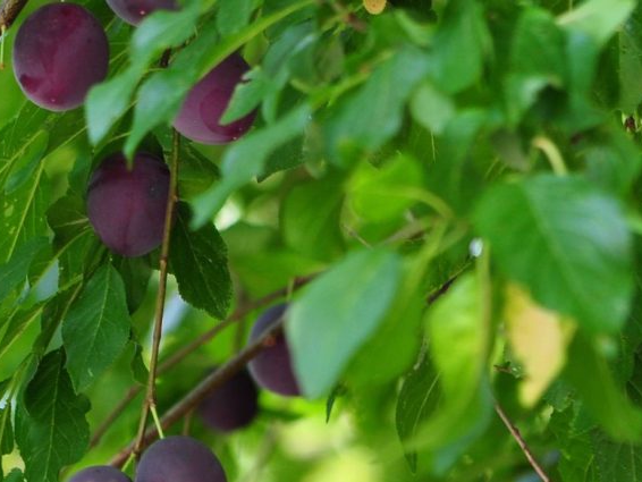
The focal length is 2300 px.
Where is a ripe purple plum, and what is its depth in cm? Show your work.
Location: (128, 203)
Opposite edges: (126, 256), (135, 154)
Apparent span = √((135 - 126)² + (256 - 154)²) = 102 px
Real span ≈ 3.2 cm
Depth = focal length · real span / apparent span = 2300 · 3.2 / 102 = 72.2 cm
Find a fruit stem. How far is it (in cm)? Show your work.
Location: (159, 299)
Opposite edges: (138, 451), (175, 129)
Apparent span = √((175 - 138)² + (451 - 129)²) = 324 px
Real span ≈ 9.7 cm
Depth = focal length · real span / apparent span = 2300 · 9.7 / 324 = 68.9 cm
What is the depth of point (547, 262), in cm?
48.1
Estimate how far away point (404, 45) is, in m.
0.525
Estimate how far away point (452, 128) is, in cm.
50.7
